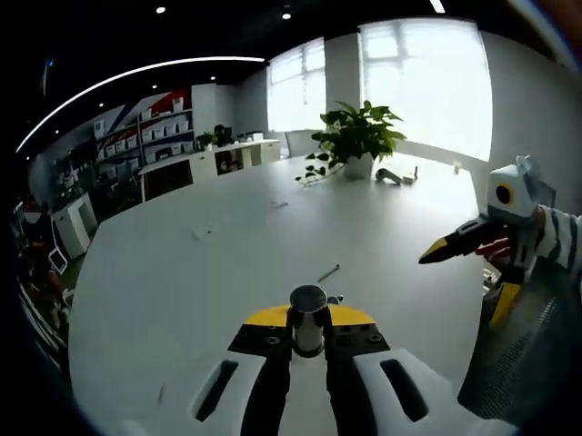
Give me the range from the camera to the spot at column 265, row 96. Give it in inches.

145.5 inches.

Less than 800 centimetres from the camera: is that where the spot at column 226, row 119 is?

Yes.

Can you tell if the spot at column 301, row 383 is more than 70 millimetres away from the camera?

Yes.

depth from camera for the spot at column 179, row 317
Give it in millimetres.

226 millimetres.

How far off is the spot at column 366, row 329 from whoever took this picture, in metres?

0.079 metres.

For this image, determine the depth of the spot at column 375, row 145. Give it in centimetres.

69.5 centimetres.

